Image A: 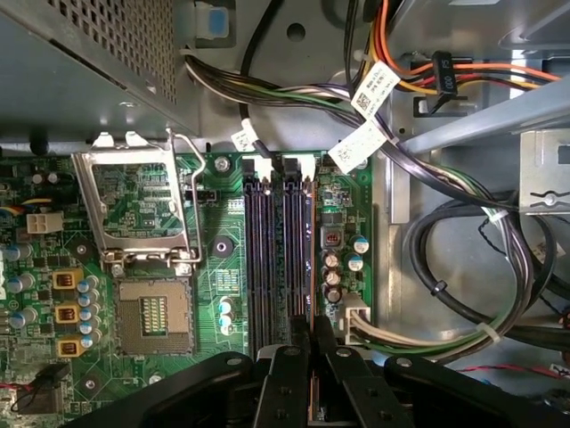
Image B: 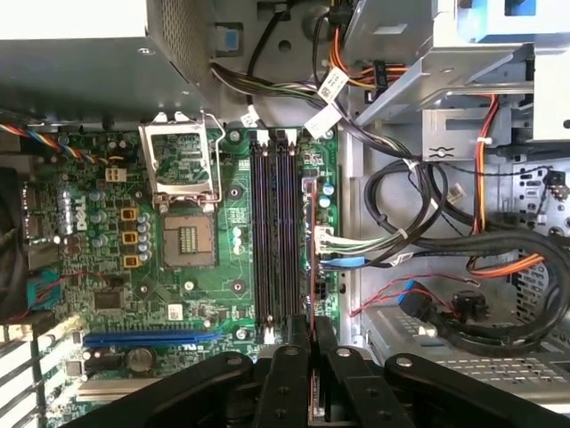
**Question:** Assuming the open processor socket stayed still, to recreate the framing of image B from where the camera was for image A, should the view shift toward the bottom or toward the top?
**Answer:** Toward the bottom.

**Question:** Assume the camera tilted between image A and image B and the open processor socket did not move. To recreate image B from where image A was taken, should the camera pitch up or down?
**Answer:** Down.

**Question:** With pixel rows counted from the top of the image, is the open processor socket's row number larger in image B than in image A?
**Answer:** No.

